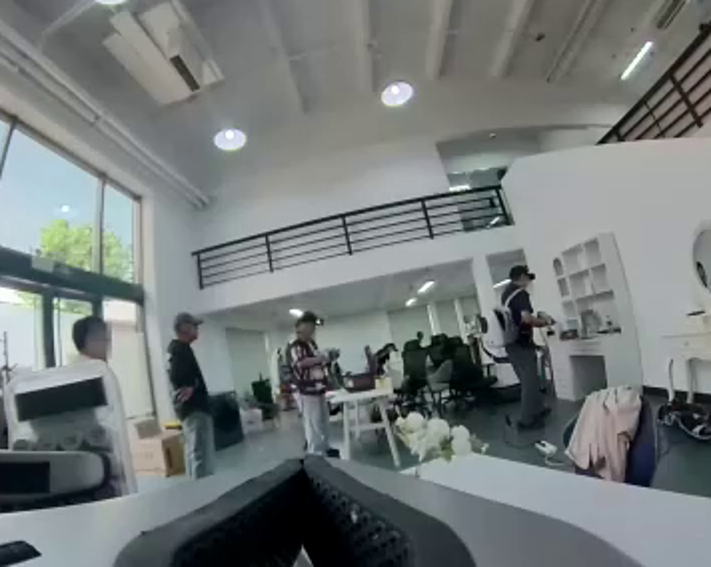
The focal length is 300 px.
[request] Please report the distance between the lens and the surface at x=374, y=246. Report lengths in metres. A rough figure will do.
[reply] roughly 5.5 m
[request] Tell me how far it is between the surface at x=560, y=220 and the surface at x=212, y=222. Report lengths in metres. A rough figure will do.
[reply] roughly 5.9 m
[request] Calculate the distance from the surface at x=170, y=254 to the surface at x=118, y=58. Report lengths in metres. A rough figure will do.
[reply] roughly 3.2 m
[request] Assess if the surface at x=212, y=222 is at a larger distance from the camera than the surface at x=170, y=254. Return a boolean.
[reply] true
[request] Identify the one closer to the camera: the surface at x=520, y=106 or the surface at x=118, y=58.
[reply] the surface at x=118, y=58
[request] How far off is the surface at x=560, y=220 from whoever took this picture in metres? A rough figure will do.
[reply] roughly 4.0 m
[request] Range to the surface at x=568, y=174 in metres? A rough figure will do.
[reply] roughly 3.6 m
